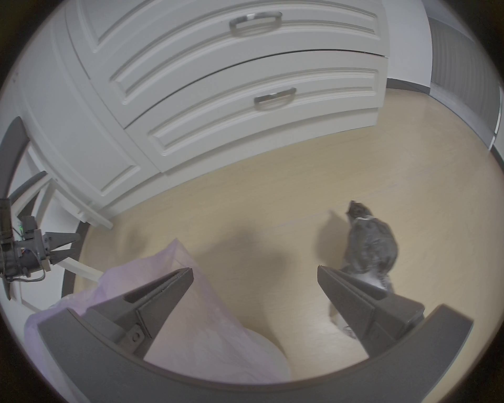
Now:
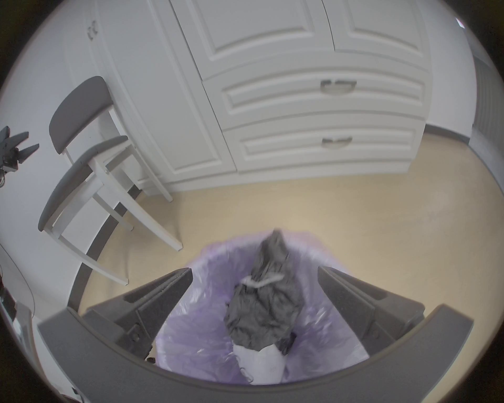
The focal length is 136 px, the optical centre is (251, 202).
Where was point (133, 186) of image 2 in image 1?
[79, 221]
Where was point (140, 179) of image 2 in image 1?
[79, 212]
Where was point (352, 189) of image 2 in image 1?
[312, 158]
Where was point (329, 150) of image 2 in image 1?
[269, 112]
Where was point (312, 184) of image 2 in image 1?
[258, 164]
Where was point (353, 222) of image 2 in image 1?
[322, 203]
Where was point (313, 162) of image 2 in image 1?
[250, 134]
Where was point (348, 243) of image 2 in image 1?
[321, 236]
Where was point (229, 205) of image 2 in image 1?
[163, 219]
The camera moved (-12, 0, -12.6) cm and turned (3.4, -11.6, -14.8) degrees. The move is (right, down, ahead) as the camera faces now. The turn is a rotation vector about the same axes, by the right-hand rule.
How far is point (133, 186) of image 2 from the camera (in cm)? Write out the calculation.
Same point in image 1: (79, 221)
Lens distortion: too large to triangulate
Depth by eye ≈ 93.2 cm
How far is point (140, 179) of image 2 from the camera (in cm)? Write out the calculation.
Same point in image 1: (79, 212)
Lens distortion: too large to triangulate
Depth by eye ≈ 73.1 cm
